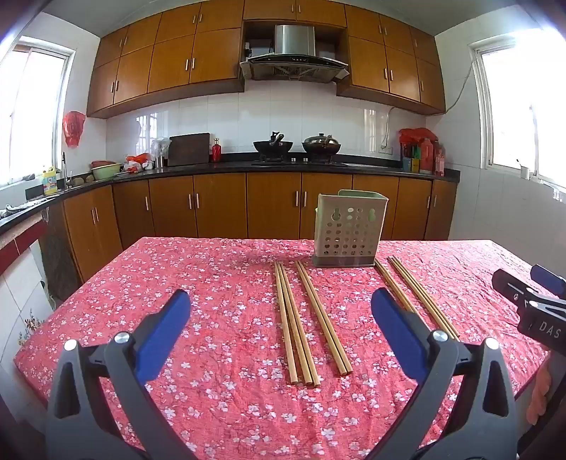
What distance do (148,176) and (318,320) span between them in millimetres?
1640

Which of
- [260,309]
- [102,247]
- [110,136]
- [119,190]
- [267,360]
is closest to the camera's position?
[267,360]

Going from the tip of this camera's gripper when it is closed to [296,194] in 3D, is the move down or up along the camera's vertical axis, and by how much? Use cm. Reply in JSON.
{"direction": "up", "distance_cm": 29.8}

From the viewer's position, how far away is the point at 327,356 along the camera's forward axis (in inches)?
8.62

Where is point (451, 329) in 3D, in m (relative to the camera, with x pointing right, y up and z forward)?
(0.253, -0.147, 0.225)

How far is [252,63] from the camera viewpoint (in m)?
1.31

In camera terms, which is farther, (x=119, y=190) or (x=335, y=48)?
(x=335, y=48)

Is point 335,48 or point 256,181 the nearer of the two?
point 256,181

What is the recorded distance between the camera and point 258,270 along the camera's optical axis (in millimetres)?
414

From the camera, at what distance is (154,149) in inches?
68.54

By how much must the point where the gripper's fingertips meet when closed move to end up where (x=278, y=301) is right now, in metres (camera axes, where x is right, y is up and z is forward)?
(-0.006, -0.073, 0.192)

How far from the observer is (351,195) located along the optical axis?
43.1cm

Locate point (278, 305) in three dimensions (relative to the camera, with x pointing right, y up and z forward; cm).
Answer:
(-0.5, -11.1, 31.3)

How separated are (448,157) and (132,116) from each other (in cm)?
337.1

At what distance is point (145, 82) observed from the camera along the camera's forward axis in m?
1.29

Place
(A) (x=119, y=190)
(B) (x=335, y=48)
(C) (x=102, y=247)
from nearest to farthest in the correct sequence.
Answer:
(C) (x=102, y=247), (A) (x=119, y=190), (B) (x=335, y=48)

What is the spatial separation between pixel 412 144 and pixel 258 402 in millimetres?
2407

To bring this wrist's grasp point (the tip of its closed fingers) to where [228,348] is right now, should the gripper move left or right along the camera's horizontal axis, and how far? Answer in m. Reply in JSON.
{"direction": "left", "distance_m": 0.064}

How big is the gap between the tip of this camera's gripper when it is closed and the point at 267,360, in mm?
140

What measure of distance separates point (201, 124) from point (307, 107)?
3.395 ft

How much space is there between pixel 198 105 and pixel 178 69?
48.8 cm

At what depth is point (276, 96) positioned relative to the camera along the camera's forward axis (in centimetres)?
178.5

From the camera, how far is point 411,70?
1.39 meters

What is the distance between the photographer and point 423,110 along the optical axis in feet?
5.64

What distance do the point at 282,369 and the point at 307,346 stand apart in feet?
0.14

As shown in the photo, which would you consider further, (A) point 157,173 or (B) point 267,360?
(A) point 157,173

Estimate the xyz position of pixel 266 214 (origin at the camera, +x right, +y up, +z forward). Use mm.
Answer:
(-113, 116, 1566)
